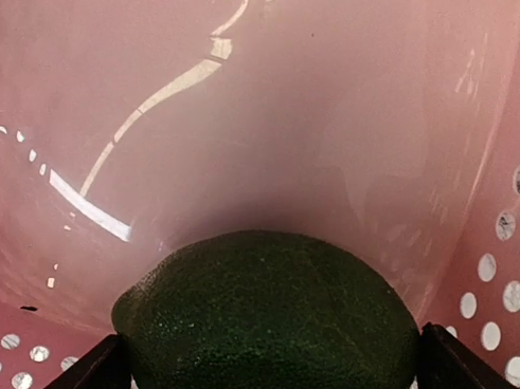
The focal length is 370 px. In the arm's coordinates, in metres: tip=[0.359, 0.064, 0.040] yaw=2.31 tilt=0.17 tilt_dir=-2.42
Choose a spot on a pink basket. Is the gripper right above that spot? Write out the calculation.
Pink basket: pixel (375, 88)
Going straight down, the gripper lands at: (269, 301)
Gap right in the picture ≈ 0.031 m
Gap up in the picture ≈ 0.071 m
Picture right, in the arm's axes = (cos(yaw), sin(yaw)) = (cos(2.31), sin(2.31)) = (-0.674, 0.739)
Picture up, in the arm's axes = (-sin(yaw), cos(yaw)) = (-0.739, -0.674)
Move = gap right × picture right + gap up × picture up = 0.031 × (-0.674, 0.739) + 0.071 × (-0.739, -0.674) = (-0.073, -0.025) m
Target = tip + move = (0.359, 0.064) + (-0.073, -0.025) = (0.286, 0.039) m
Length of the move = √((-0.073)² + (-0.025)²) = 0.077 m
Lined up (within 0.02 m)? 0.077 ≥ 0.02, so no
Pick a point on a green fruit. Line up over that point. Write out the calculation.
Green fruit: pixel (257, 329)
Going straight down, the gripper lands at: (269, 301)
Gap right in the picture ≈ -0.003 m
Gap up in the picture ≈ 0.027 m (as if seen from straight overhead; perspective puts the point's pixel below the landing spot)
Picture right, in the arm's axes = (cos(yaw), sin(yaw)) = (cos(2.31), sin(2.31)) = (-0.674, 0.739)
Picture up, in the arm's axes = (-sin(yaw), cos(yaw)) = (-0.739, -0.674)
Move = gap right × picture right + gap up × picture up = -0.003 × (-0.674, 0.739) + 0.027 × (-0.739, -0.674) = (-0.018, -0.020) m
Target = tip + move = (0.359, 0.064) + (-0.018, -0.020) = (0.341, 0.044) m
Length of the move = √((-0.018)² + (-0.020)²) = 0.027 m
Lined up before moving (within 0.02 m)? 0.027 ≥ 0.02, so no
